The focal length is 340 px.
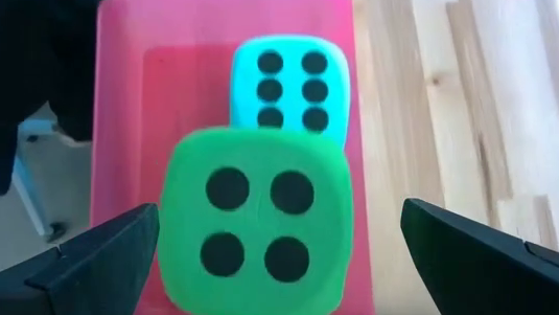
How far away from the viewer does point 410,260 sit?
0.959 ft

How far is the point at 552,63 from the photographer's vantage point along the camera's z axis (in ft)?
1.052

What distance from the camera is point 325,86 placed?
224 millimetres

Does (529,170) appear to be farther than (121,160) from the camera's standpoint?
Yes

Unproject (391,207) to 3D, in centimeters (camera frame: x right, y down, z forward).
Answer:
(9.5, 4.3, 29.8)

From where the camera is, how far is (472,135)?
1.013 feet

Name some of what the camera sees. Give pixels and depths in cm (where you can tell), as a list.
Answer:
- green die [257,225]
- teal die [288,81]: 22.2 cm

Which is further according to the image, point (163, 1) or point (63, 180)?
point (63, 180)

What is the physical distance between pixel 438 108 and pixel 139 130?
266 mm

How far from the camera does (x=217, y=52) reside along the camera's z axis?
1.009 ft

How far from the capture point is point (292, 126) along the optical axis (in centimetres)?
21.7

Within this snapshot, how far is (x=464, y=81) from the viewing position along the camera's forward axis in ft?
1.035

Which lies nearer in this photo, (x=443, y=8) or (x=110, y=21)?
(x=110, y=21)

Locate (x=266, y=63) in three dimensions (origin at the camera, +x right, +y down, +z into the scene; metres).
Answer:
(-0.009, -0.062, 0.224)

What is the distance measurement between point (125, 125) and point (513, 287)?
0.276m

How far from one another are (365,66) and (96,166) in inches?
9.40

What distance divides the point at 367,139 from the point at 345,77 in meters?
0.093

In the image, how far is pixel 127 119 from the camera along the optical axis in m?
0.281
